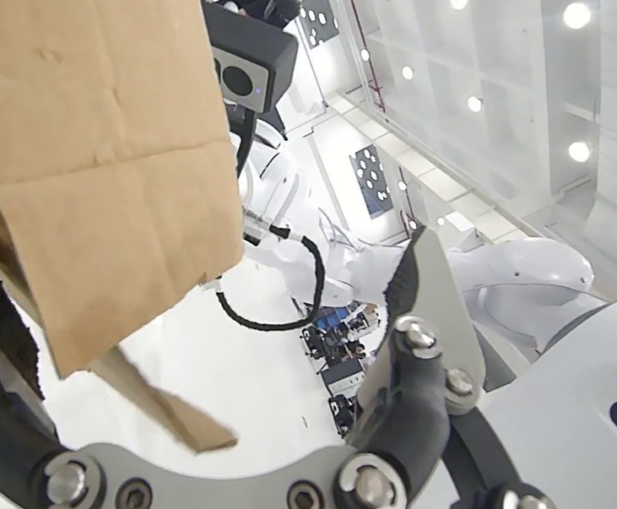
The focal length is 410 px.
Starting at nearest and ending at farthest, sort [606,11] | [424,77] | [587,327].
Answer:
1. [587,327]
2. [606,11]
3. [424,77]

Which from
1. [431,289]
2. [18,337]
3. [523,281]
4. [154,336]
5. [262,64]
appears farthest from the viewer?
[523,281]

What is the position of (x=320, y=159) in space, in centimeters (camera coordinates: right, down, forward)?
(19.9, -153.5, 667.3)

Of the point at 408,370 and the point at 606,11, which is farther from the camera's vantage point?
the point at 606,11

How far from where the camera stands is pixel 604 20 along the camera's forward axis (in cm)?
355.5

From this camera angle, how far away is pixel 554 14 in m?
3.901

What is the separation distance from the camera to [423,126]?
21.966ft

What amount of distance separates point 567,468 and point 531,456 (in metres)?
0.031

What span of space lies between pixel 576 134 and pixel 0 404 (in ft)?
18.536

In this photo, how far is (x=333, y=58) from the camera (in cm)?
663.5

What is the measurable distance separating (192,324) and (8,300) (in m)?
2.729

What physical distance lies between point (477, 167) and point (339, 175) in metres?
1.940

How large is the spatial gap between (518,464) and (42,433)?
460mm

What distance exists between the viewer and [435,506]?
0.434m

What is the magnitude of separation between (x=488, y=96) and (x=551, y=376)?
5.605m

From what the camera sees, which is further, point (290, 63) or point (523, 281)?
point (523, 281)

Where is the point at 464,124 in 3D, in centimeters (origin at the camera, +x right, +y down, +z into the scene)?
(214.6, -181.0, 598.6)

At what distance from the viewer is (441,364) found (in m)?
0.092

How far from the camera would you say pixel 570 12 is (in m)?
3.765

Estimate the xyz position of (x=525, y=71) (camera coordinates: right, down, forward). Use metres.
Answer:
(2.286, -1.942, 4.585)

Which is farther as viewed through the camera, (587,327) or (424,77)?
(424,77)

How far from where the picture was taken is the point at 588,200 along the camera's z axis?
5067 millimetres

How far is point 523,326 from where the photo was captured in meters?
0.586
